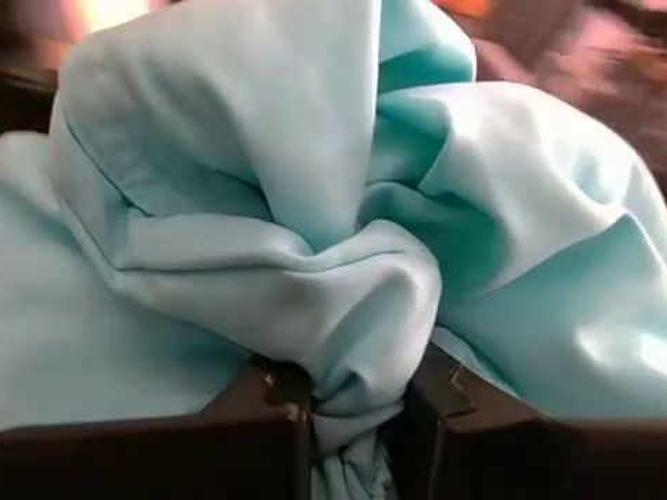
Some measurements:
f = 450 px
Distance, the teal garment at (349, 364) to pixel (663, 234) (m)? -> 0.100 m
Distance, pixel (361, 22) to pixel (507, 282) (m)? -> 0.065 m
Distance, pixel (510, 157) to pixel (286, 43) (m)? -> 0.051 m
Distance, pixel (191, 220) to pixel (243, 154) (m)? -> 0.017 m
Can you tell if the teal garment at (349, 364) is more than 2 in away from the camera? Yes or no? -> yes
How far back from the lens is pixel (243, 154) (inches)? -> 3.4 in
